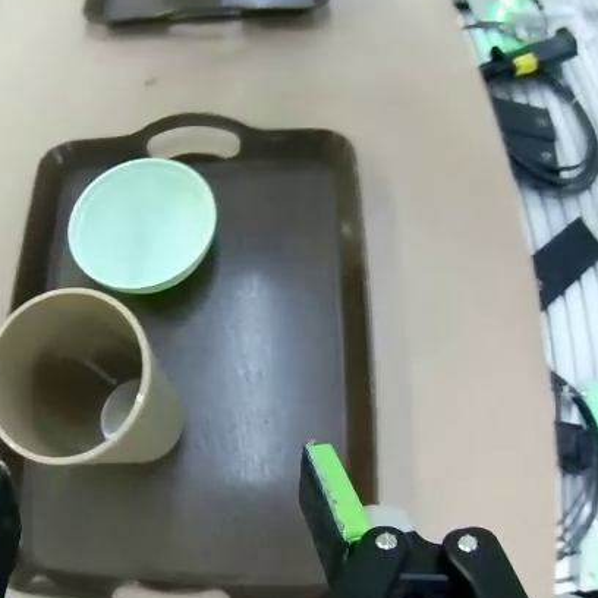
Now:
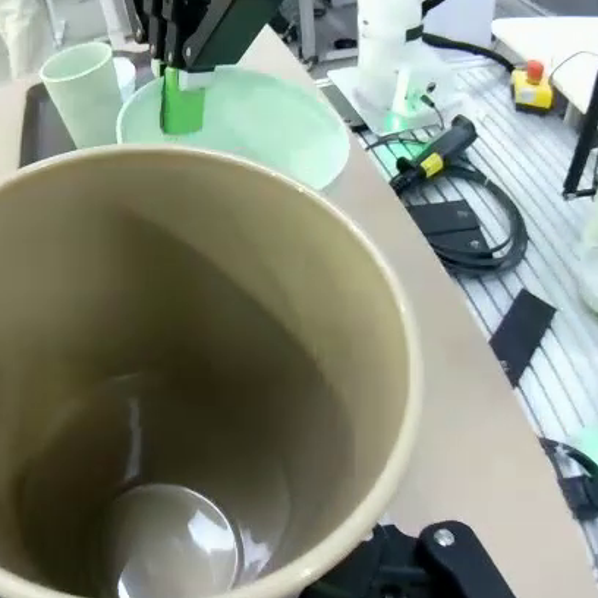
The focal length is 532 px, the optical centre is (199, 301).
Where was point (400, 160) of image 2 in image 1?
[494, 49]
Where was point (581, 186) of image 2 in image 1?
out of view
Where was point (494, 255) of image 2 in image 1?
[561, 174]
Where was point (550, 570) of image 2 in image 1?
[519, 508]
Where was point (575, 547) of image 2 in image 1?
[549, 494]
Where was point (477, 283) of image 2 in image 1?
[536, 194]
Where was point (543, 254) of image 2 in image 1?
out of view
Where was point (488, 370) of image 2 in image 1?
[523, 284]
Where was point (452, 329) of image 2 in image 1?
[499, 229]
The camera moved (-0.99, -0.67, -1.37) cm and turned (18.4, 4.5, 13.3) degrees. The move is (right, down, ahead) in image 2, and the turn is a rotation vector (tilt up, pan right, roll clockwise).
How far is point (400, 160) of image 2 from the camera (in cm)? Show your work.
Same point in image 1: (494, 49)
Lens distortion: too large to triangulate
Estimated depth ≈ 76.0 cm
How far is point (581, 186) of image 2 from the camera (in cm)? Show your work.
Same point in image 1: out of view, so can't triangulate
Estimated depth ≈ 72.4 cm
